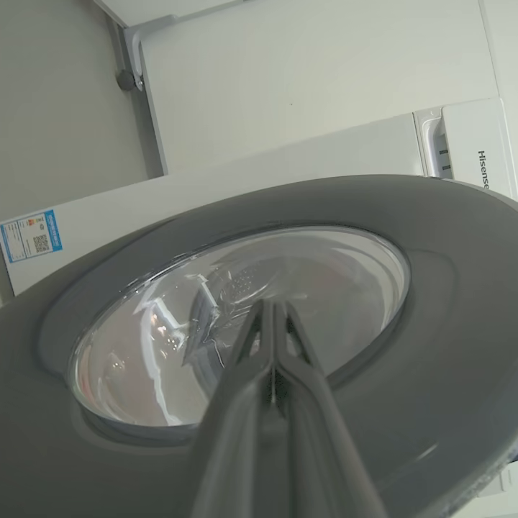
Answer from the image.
Estimate the blue sticker at (x=30, y=234)'s real width, not how big it looks in the image.
Answer:
Approx. 8.8 centimetres
Quick one: depth of the blue sticker at (x=30, y=234)?
Answer:
Approx. 55.2 centimetres
